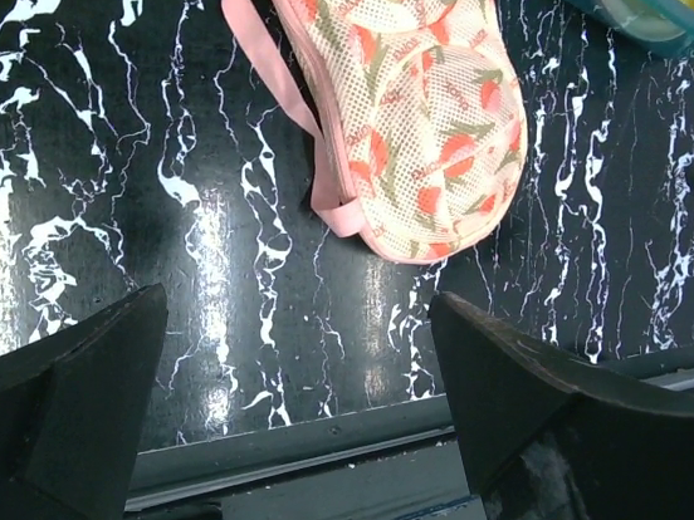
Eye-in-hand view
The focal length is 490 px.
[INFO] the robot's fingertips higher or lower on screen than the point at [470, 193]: lower
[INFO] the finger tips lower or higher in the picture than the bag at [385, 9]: lower
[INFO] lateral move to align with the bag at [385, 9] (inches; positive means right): 2
